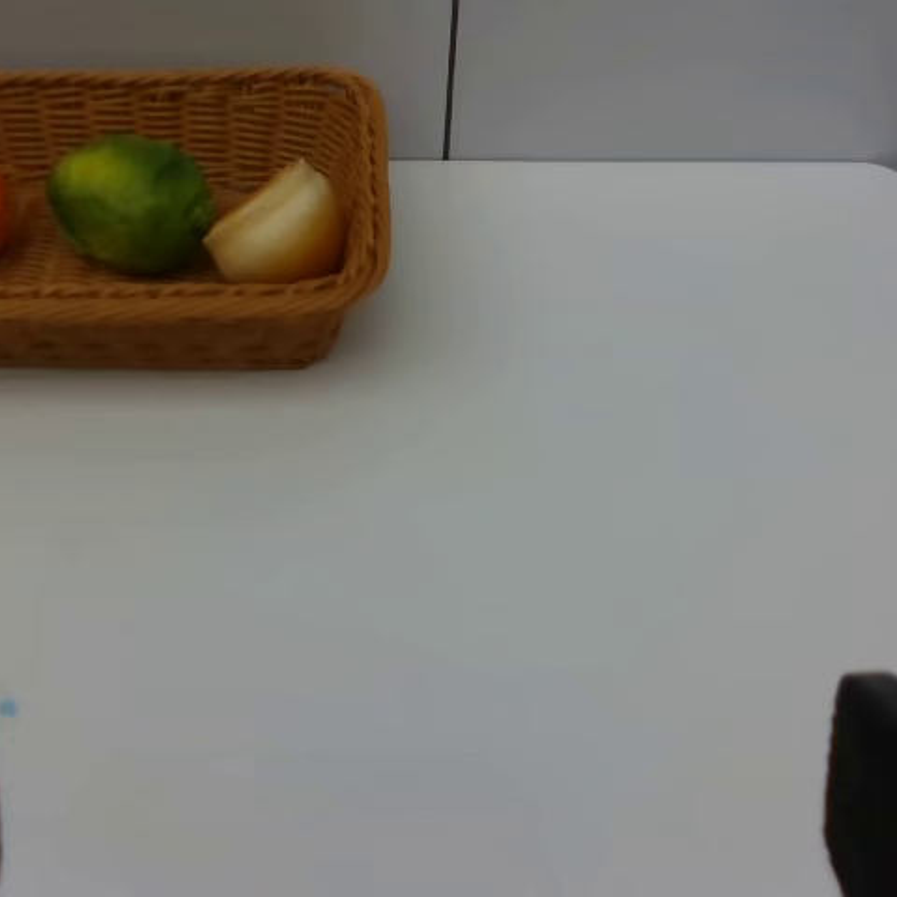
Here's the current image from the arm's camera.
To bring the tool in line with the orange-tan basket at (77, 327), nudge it left.
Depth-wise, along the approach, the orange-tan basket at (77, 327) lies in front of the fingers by 15.4 inches.
